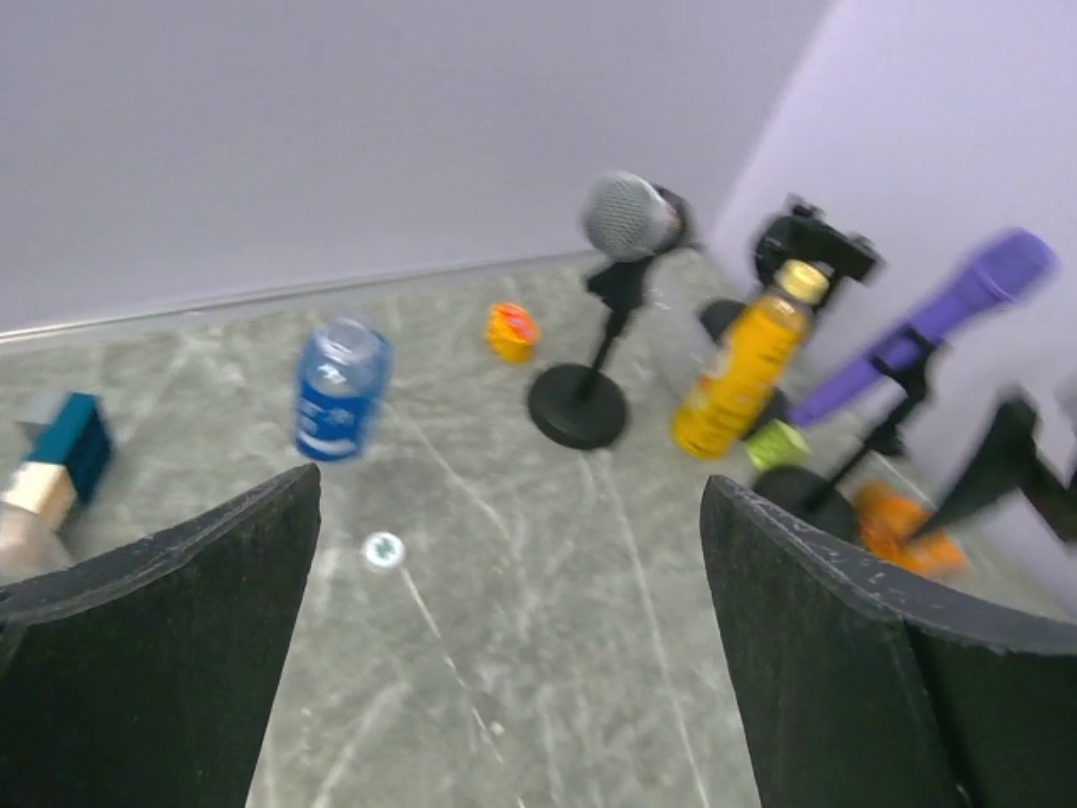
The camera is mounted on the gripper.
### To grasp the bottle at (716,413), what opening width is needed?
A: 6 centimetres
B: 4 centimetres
A

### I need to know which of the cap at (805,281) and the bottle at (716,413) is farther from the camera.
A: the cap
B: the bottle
B

